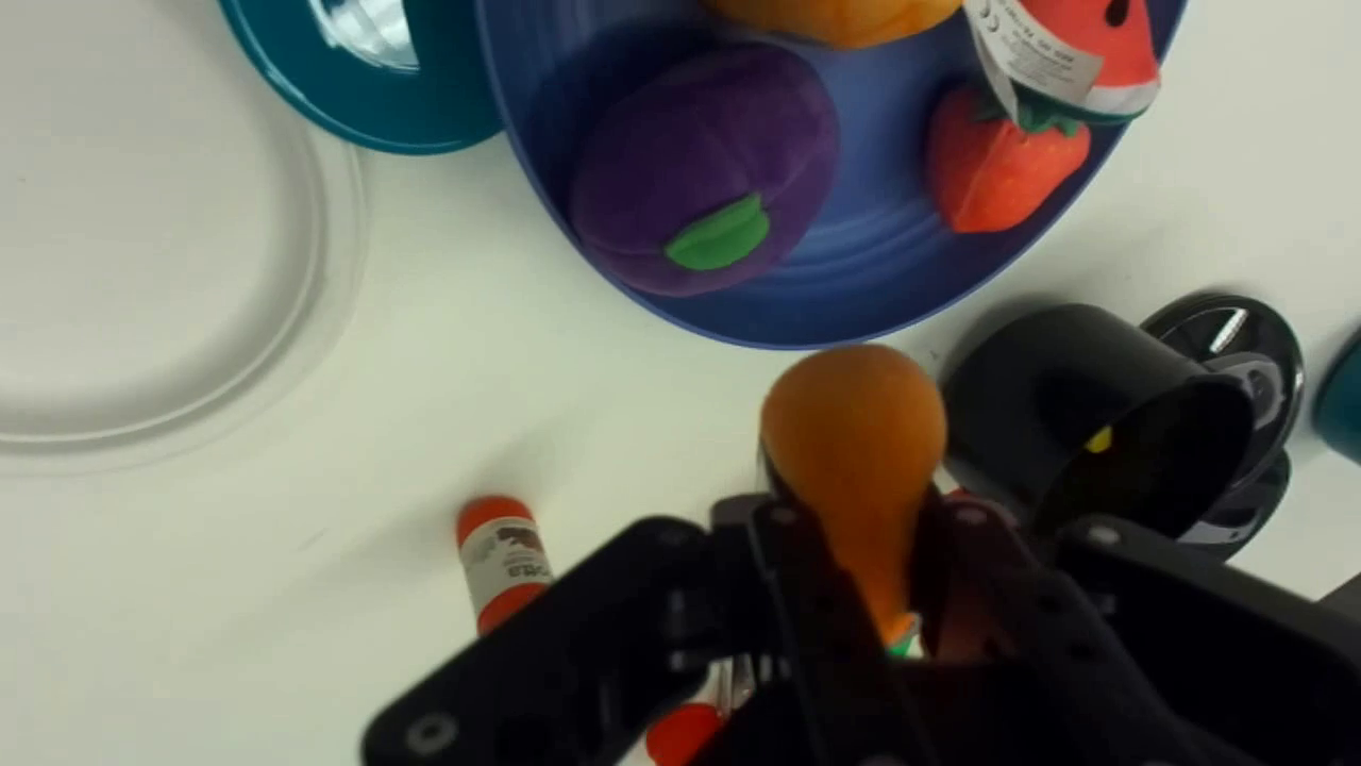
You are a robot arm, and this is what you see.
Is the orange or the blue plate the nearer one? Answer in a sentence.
In the comparison between the orange and the blue plate, the closer to the camera is the orange.

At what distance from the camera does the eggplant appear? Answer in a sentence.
In this image, the depth of the eggplant is roughly 0.212 meters.

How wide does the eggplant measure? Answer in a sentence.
The real-world width of the eggplant is close to 0.082 meters.

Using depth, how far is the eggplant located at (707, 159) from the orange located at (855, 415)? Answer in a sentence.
In the real scene, the eggplant and the orange are separated by 0.101 meters, point to point.

